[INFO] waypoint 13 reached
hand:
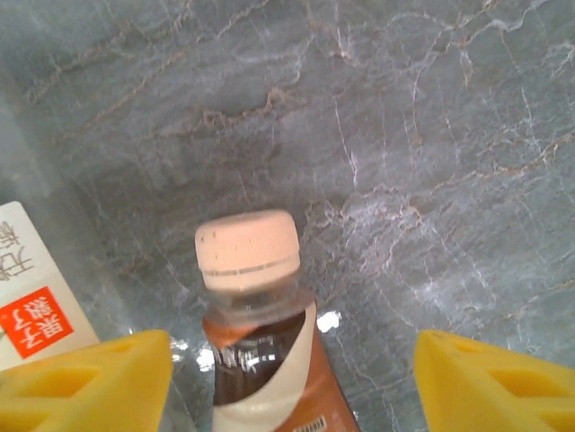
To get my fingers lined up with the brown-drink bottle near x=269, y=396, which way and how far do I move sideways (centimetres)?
Left by 0.6 centimeters
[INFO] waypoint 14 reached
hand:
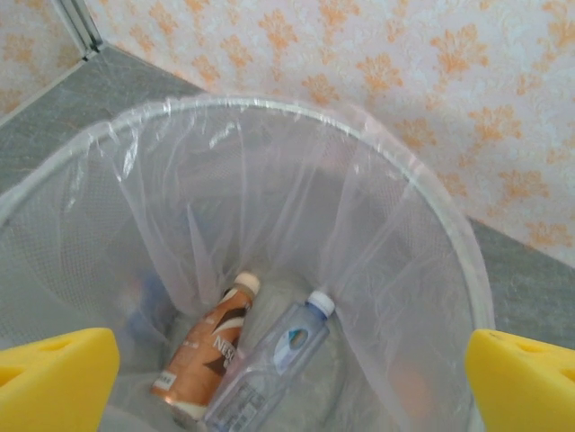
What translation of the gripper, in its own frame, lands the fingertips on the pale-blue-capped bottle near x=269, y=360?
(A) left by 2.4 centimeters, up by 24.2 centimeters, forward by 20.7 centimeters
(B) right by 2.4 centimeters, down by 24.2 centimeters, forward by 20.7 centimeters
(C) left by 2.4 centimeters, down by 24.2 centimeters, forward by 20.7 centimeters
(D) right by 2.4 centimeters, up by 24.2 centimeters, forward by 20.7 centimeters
(C) left by 2.4 centimeters, down by 24.2 centimeters, forward by 20.7 centimeters
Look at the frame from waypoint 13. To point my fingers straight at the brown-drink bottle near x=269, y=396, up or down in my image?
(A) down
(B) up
(A) down
